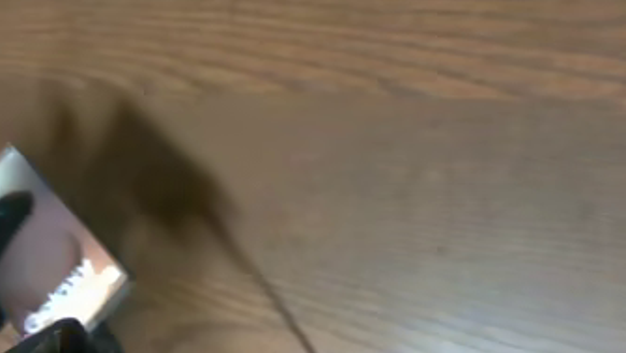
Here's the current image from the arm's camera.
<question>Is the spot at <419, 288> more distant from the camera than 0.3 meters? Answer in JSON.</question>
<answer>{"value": true}</answer>
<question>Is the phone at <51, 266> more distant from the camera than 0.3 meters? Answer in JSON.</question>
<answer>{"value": true}</answer>
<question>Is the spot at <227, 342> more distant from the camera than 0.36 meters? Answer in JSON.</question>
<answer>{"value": true}</answer>
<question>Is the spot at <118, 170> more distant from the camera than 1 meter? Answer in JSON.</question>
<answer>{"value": false}</answer>
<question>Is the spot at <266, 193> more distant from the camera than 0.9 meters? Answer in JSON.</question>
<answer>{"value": false}</answer>
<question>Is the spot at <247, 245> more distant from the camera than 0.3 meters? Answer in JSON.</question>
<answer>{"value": true}</answer>
